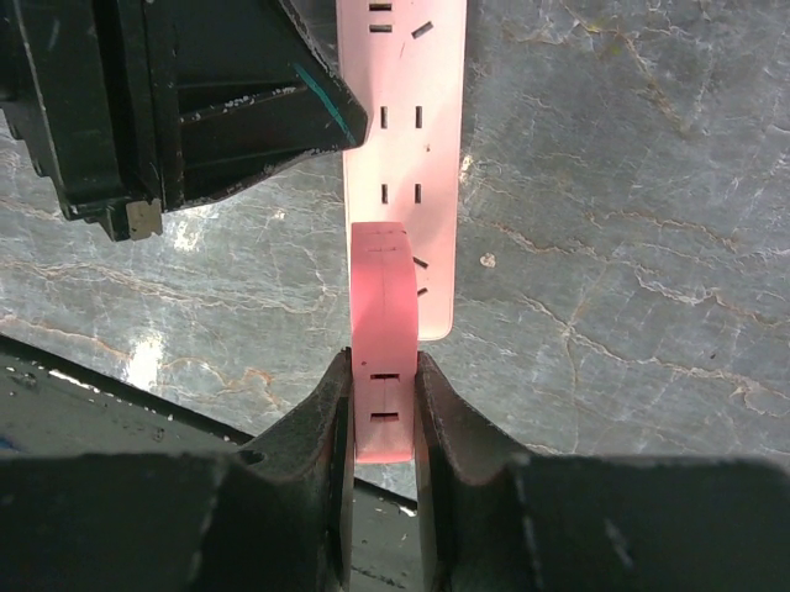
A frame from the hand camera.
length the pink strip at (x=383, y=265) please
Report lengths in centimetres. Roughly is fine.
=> 7 cm
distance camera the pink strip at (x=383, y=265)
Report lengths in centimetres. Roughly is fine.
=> 12 cm
